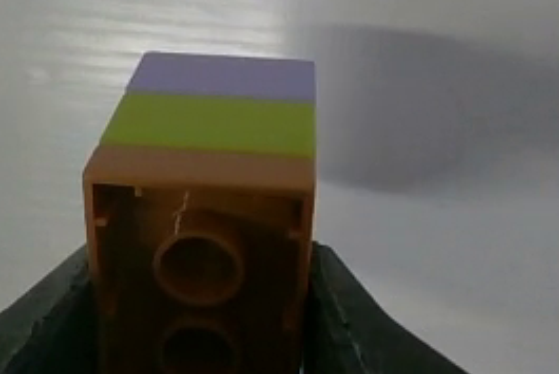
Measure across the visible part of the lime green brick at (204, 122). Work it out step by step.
Physical size ≈ 3.3 cm
Edge pixels: (112, 117), (316, 129)
Size in the image = √((316 − 112)² + (129 − 117)²) = 204 px
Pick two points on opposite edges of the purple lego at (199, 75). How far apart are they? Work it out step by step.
Physical size ≈ 3.2 cm
Edge pixels: (137, 72), (313, 81)
Size in the image = √((313 − 137)² + (81 − 72)²) = 176 px
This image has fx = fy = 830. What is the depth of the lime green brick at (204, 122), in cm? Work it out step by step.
Depth = focal length × physical size ÷ size in the image = 830 × 3.3 ÷ 204 = 13.4 cm
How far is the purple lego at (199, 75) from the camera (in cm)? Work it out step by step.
Depth = focal length × physical size ÷ size in the image = 830 × 3.2 ÷ 176 = 15.1 cm
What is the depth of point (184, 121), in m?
0.134
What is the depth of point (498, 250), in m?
0.200
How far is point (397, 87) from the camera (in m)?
0.192
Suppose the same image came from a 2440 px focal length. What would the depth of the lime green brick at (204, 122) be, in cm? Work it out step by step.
Depth = focal length × physical size ÷ size in the image = 2440 × 3.3 ÷ 204 = 39.5 cm
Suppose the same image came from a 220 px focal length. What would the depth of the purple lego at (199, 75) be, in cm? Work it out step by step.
Depth = focal length × physical size ÷ size in the image = 220 × 3.2 ÷ 176 = 4.0 cm
